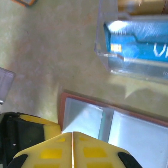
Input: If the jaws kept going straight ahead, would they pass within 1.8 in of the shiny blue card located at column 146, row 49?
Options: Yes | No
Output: No
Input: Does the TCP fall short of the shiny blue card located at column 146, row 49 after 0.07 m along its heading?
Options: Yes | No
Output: No
